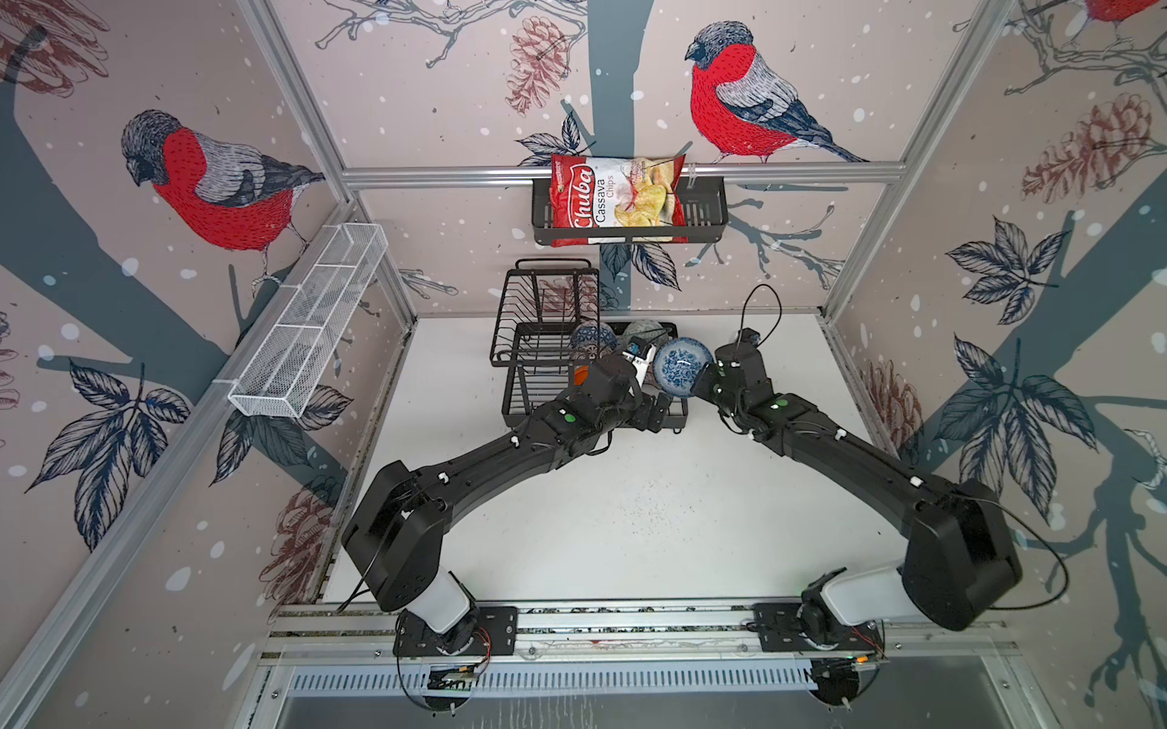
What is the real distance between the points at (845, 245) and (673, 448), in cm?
69.7
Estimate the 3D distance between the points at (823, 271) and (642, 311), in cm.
50.1
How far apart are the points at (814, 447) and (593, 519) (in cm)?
47.1
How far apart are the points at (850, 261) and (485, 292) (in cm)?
98.5
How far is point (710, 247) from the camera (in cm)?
115.0
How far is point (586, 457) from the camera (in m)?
0.963
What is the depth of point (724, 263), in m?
1.191
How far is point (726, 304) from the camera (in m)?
1.286
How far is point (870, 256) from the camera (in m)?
1.115
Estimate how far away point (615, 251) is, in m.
1.160
